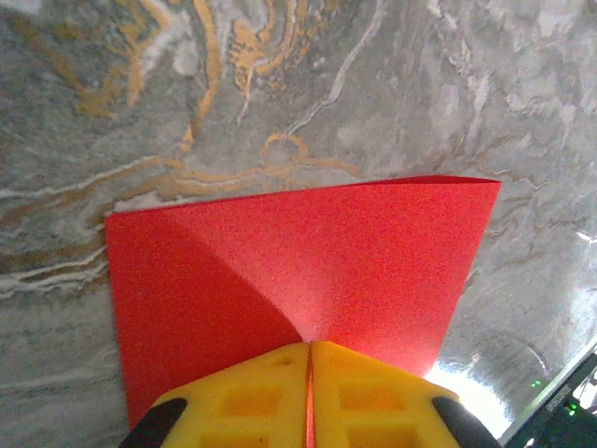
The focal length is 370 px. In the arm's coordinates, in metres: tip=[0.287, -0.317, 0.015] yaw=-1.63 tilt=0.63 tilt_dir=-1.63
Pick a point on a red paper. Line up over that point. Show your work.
Red paper: at (359, 266)
Going straight down, the gripper lands at: (306, 360)
Gap right in the image ≈ 0.014 m
Gap up in the image ≈ 0.025 m
Image right, in the arm's axes = (cos(yaw), sin(yaw)) = (cos(-1.63), sin(-1.63)) = (-0.059, -0.998)
Image up, in the arm's axes = (-sin(yaw), cos(yaw)) = (0.998, -0.059)
Move = gap right * image right + gap up * image up = 0.014 * (-0.059, -0.998) + 0.025 * (0.998, -0.059) = (0.024, -0.015) m
Target = tip + move = (0.287, -0.317) + (0.024, -0.015) = (0.311, -0.332) m
Distance to move = sqrt(0.024^2 + (-0.015)^2) = 0.028 m
Already lined up (within 0.02 m)? 0.028 >= 0.02, so no
